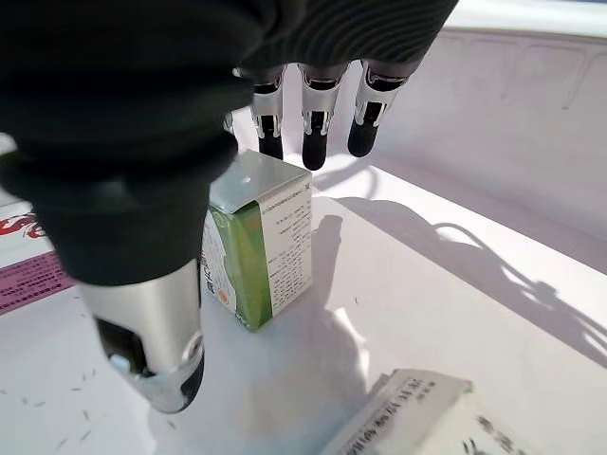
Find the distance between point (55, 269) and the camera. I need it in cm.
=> It's roughly 14.2 centimeters from the lens.
